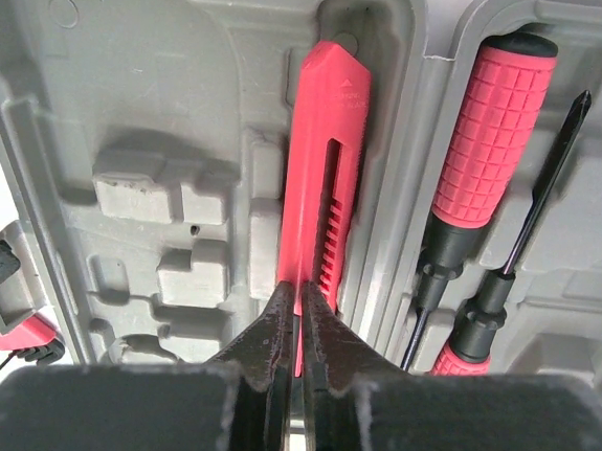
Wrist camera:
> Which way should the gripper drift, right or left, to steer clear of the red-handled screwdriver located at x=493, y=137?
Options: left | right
left
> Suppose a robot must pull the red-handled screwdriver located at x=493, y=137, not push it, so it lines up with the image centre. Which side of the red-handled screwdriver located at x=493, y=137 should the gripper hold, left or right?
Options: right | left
left
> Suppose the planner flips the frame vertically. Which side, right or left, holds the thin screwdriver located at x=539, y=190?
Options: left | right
right
